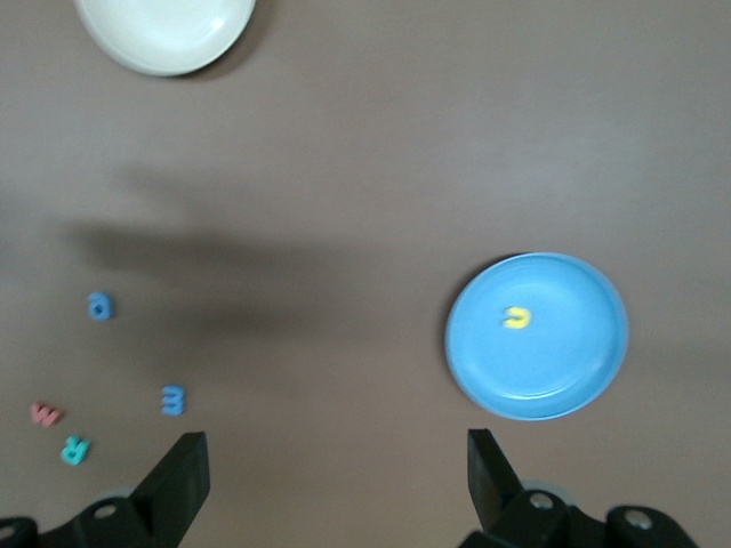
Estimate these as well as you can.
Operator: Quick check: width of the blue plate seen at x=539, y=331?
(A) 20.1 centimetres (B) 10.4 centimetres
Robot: (A)
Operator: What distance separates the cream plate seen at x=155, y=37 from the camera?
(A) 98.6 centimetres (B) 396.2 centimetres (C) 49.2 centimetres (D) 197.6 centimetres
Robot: (C)
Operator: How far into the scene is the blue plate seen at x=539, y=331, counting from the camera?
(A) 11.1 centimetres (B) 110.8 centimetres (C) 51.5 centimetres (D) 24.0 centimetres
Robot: (C)
